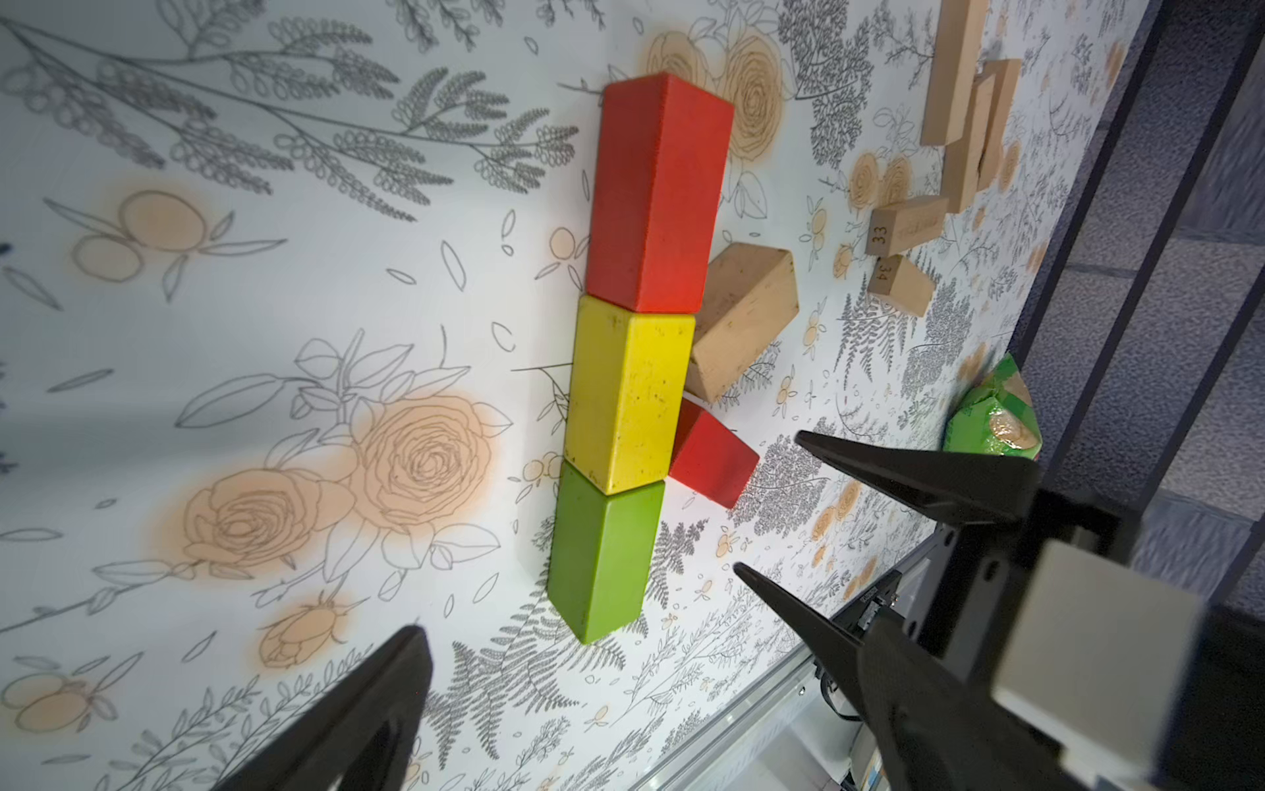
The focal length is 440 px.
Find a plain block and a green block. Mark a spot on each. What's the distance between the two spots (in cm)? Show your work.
Plain block: pixel (748, 311), depth ≈ 16.9 cm
Green block: pixel (603, 525), depth ≈ 15.5 cm
Gap across the image ≈ 9.0 cm
Depth gap = 16.9 - 15.5 = 1.4 cm
Straight-line distance = √(gap across the image² + depth gap²) = √(9.0² + 1.4²) = 9.1 cm
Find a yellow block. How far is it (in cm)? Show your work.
Location: (630, 364)
Edge pixels: (606, 493), (637, 313)
Size in the image = √((637 - 606)² + (493 - 313)²) = 183 px
Real size ≈ 5.8 cm
Depth = focal length × real size / size in the image = 440 × 5.8 / 183 = 13.9 cm
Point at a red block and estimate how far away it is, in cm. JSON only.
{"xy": [665, 122], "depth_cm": 11.9}
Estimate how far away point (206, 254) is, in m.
0.093
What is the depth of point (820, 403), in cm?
30.0
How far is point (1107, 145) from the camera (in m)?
0.588
